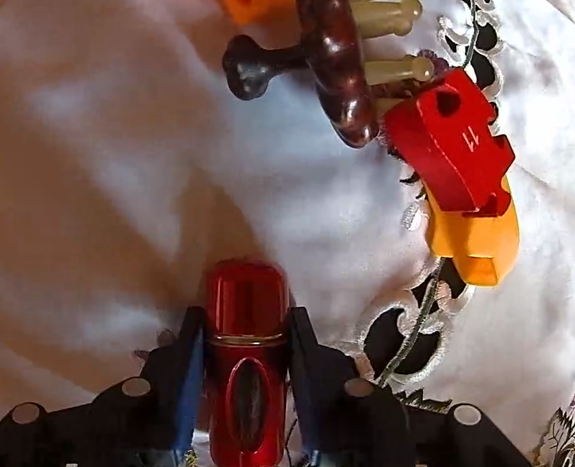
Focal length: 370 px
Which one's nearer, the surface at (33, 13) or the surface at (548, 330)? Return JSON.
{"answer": "surface at (33, 13)"}
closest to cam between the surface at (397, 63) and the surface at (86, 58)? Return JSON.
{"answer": "surface at (397, 63)"}
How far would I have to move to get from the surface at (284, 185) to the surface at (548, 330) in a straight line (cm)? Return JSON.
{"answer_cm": 15.8}
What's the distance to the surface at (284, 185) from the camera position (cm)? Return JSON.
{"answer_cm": 13.0}
